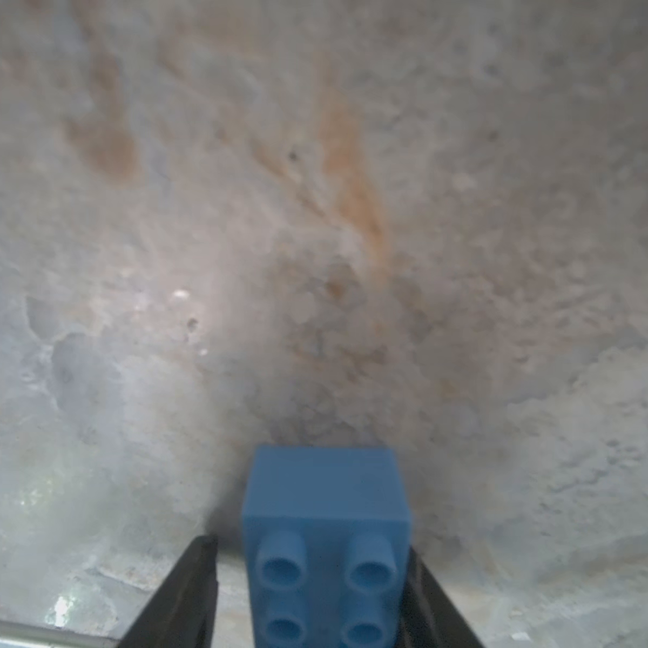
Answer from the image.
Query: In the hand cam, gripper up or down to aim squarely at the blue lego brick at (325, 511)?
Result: up
